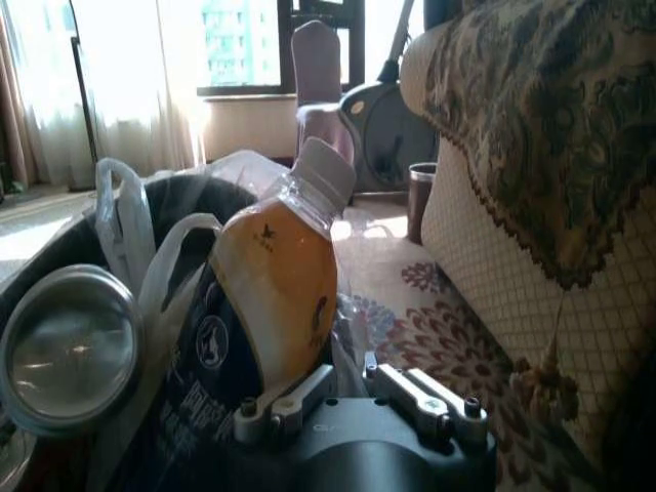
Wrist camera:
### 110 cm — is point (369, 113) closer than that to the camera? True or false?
False

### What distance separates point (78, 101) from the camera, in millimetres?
2569 mm

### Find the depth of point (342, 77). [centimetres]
289.0 cm

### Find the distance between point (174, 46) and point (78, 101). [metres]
0.846 m

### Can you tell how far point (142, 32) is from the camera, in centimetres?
245.1 cm

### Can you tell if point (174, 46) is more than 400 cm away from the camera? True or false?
False

